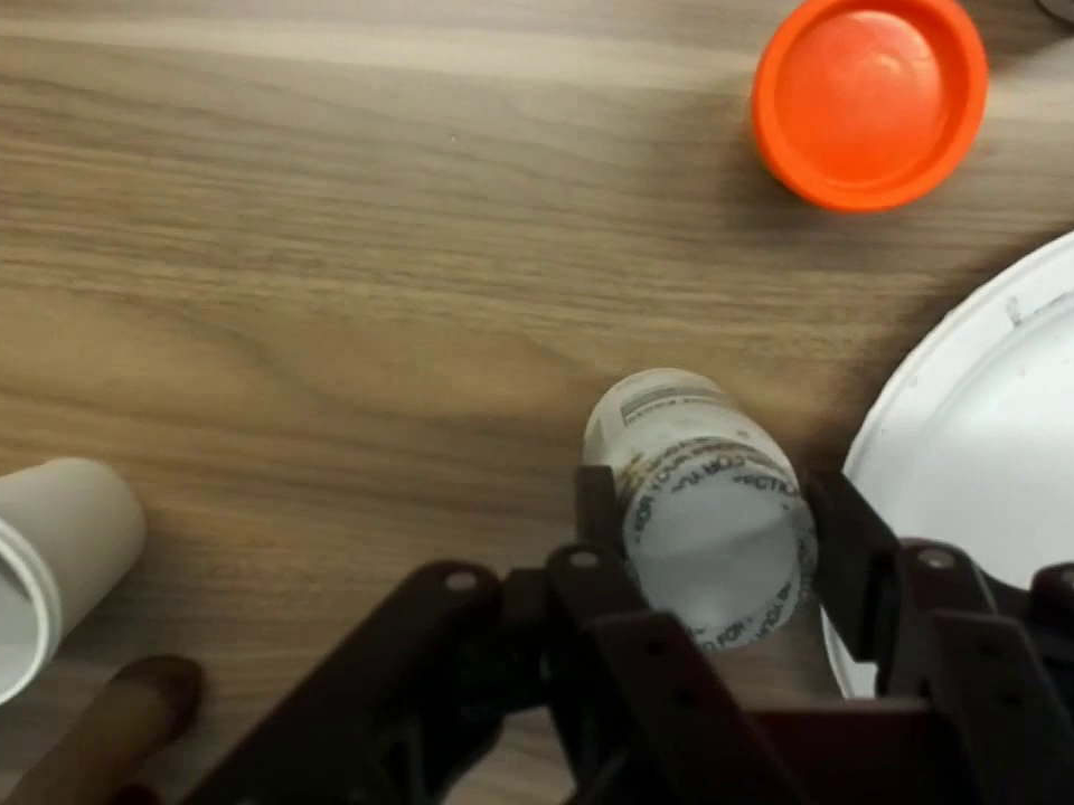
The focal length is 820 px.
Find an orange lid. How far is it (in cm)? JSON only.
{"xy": [869, 82], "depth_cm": 18.4}
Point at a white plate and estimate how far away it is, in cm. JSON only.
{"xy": [1064, 443], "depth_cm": 25.3}
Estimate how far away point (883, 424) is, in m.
0.232
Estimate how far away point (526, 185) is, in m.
0.245
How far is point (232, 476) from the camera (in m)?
0.272
